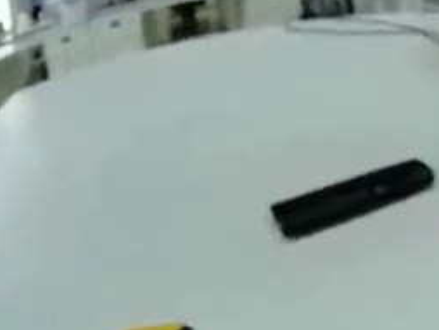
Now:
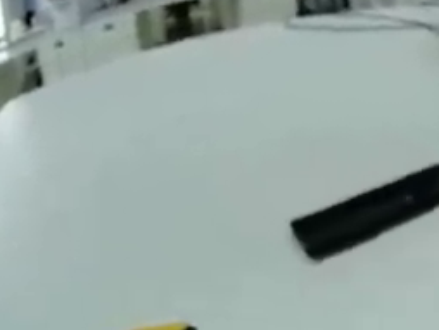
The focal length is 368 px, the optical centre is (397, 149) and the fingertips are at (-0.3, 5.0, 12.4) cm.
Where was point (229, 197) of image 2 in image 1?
[222, 191]
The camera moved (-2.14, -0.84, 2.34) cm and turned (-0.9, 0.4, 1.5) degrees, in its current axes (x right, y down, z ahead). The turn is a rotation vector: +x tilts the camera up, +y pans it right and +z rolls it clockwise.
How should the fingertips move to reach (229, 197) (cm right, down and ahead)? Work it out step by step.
In image 1: (222, 191)
Lens distortion: too large to triangulate
Depth by eye ≈ 30.8 cm
Right of the camera ≈ -15.3 cm
Down from the camera ≈ 4.4 cm
From the fingertips = (right, down, depth) − fingertips = (-15.3, 4.4, 30.8) − (-0.3, 5.0, 12.4) = (-15.0, -0.6, 18.4) cm
If I closed now, would that point be between the fingertips? no
